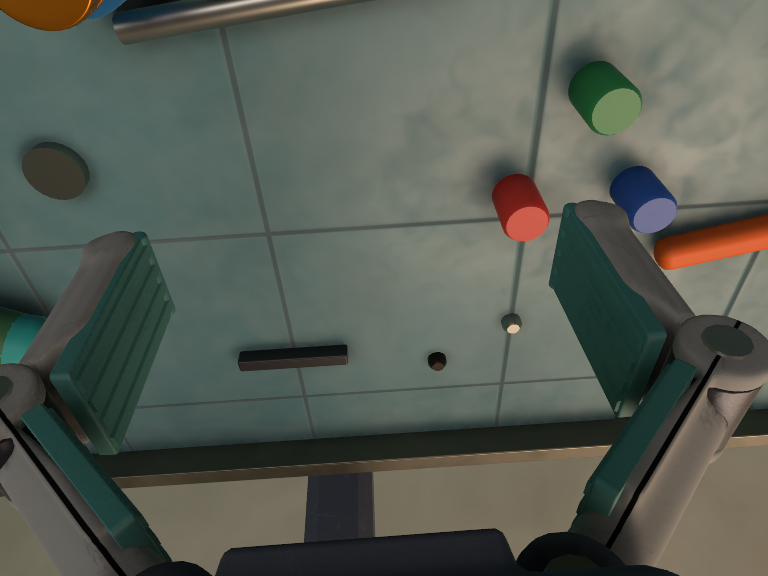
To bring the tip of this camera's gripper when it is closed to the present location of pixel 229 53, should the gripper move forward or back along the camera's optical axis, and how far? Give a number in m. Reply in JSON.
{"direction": "forward", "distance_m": 0.170}

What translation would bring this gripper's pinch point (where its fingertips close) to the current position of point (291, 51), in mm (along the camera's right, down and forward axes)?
(-45, -123, 171)

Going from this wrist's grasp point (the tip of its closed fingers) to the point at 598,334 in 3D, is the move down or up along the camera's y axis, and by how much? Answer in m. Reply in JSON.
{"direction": "down", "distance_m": 0.017}

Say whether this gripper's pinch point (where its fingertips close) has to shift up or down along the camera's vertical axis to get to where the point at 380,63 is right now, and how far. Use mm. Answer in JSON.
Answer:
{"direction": "up", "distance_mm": 119}

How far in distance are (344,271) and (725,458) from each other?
6.155ft

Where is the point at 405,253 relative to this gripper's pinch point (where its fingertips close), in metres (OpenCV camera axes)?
(0.022, -0.017, 0.266)

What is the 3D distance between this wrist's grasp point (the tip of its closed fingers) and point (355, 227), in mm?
252

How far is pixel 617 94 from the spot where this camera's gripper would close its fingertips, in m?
0.224

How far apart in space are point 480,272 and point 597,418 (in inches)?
9.26

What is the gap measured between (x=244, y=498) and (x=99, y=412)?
5.999 feet

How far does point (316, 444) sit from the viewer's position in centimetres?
53.9

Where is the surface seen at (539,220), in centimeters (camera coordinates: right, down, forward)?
(9.7, -4.2, 34.3)

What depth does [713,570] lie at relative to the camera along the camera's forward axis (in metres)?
1.535

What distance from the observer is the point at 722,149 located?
1.175ft

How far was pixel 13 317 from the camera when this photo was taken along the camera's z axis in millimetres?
394

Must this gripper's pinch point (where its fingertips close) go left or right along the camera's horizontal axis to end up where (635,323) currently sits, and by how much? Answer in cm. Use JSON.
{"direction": "right", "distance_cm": 5.1}

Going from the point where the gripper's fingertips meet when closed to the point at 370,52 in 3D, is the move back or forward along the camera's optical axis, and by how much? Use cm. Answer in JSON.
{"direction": "forward", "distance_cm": 17.3}

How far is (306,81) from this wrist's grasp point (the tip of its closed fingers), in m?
0.216

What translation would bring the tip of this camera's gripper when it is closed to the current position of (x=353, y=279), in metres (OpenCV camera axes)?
(-0.017, 0.001, 0.279)

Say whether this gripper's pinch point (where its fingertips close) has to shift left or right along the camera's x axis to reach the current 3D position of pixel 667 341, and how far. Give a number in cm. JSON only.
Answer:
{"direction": "right", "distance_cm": 5.8}
